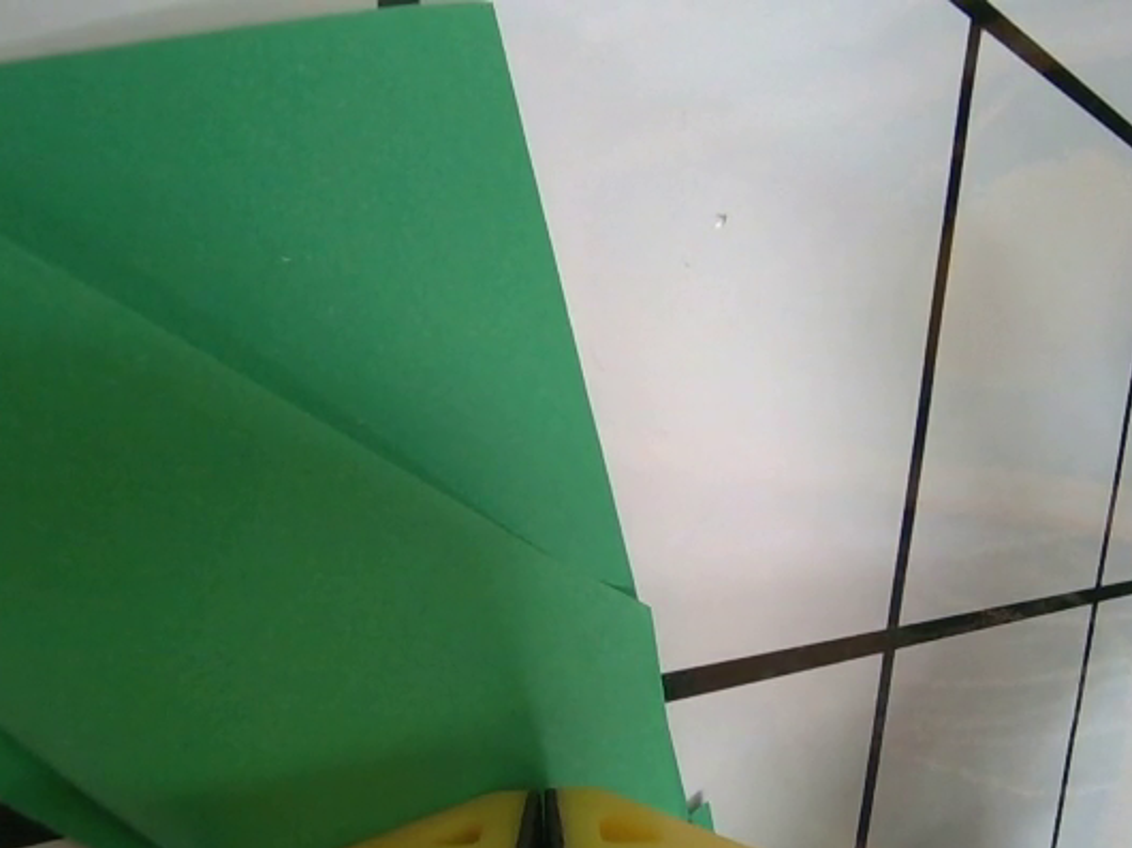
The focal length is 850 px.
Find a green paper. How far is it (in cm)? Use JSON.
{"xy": [272, 650], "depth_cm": 7.1}
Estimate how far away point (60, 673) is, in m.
0.06
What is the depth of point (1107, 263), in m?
0.18
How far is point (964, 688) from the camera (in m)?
0.16
